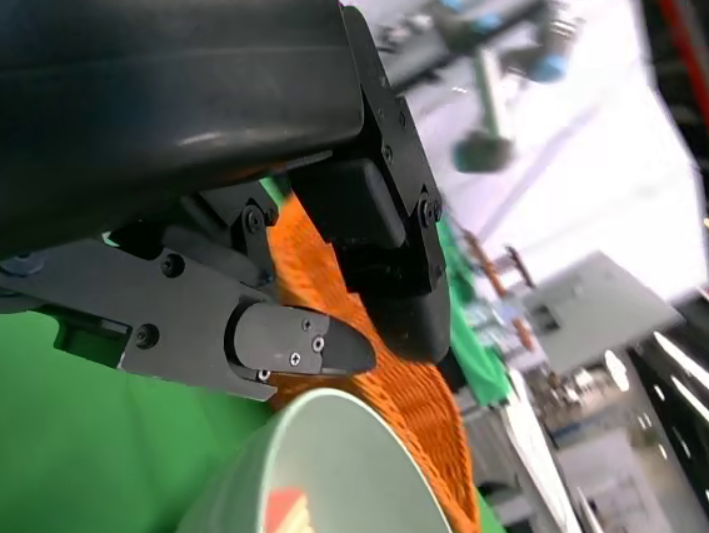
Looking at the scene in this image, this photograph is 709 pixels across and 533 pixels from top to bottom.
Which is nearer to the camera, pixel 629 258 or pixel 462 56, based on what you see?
pixel 462 56

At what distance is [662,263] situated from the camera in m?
2.073

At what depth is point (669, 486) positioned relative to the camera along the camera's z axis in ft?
16.882

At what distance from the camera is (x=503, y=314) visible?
104.7 centimetres

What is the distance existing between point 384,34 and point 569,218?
1.094 metres

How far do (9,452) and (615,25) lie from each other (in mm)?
2072

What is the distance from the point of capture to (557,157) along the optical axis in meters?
1.917

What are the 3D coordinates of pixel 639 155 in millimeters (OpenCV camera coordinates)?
(1120, -435, 1870)

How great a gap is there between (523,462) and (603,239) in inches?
49.18

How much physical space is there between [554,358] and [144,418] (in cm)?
129.8

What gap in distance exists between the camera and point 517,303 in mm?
1041

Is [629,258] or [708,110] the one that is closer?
[629,258]

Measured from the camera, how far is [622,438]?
499.5 centimetres

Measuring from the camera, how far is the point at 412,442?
0.335 meters

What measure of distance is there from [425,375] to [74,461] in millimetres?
364

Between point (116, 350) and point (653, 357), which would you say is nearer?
point (116, 350)

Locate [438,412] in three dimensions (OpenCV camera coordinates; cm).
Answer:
(8.9, 15.4, 51.7)

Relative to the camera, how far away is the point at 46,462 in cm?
20.5

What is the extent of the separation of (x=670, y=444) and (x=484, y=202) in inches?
182.13

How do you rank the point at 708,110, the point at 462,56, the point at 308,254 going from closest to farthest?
the point at 308,254
the point at 462,56
the point at 708,110

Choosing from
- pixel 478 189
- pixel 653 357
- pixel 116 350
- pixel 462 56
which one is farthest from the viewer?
pixel 653 357

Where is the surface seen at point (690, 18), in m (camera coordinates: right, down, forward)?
(2.153, -1.591, 3.021)

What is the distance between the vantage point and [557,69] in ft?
5.012
